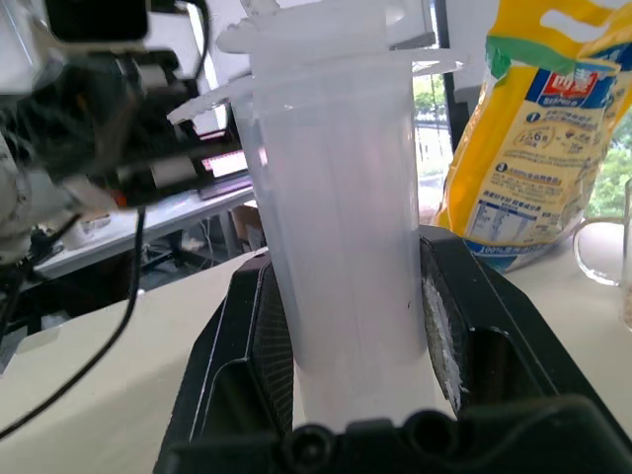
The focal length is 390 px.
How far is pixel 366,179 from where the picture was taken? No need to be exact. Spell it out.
seven centimetres
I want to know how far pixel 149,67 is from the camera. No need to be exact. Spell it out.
thirteen centimetres
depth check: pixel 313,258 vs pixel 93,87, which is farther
pixel 93,87
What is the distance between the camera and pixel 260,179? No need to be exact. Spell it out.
eight centimetres
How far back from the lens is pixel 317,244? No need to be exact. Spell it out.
seven centimetres
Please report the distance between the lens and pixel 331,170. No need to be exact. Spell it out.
seven centimetres
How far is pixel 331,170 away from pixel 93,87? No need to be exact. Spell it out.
eleven centimetres
